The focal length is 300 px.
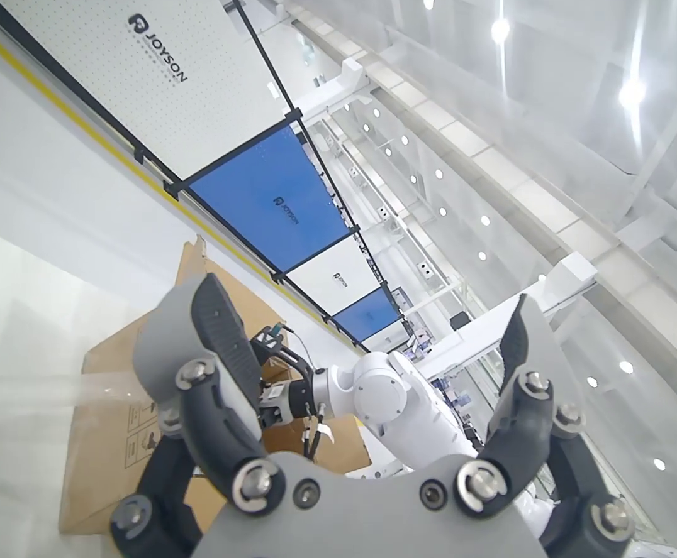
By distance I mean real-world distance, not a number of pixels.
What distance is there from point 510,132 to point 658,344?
7.045 meters

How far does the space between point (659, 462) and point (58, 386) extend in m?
12.422

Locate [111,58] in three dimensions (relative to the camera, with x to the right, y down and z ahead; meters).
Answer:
(-1.289, -1.243, 1.729)

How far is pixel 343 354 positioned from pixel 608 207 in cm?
842.3

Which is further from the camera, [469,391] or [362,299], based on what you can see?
[469,391]

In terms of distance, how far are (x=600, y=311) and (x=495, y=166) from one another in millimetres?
5161

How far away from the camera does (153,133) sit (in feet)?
6.906

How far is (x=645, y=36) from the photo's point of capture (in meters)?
4.974

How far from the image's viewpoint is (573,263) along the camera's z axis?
270.80 inches

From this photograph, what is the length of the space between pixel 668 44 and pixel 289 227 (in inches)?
331.82

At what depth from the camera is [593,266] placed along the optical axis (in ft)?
22.049

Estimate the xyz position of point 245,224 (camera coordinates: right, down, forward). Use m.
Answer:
(-0.876, -0.517, 2.945)

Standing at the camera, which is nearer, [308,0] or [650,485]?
[650,485]

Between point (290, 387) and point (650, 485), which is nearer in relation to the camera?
point (290, 387)

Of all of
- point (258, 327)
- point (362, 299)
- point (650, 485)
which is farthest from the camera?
point (650, 485)

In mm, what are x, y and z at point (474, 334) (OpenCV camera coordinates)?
(3686, 1525, 7839)

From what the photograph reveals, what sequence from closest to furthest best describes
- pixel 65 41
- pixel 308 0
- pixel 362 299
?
pixel 65 41 → pixel 362 299 → pixel 308 0

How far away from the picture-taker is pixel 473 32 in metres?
7.825

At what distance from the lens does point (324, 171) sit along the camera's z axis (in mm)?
2863

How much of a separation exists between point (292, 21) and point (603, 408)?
16864mm

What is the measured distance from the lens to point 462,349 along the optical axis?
7783 mm

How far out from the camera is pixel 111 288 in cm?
137.5

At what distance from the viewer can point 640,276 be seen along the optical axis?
6446 millimetres
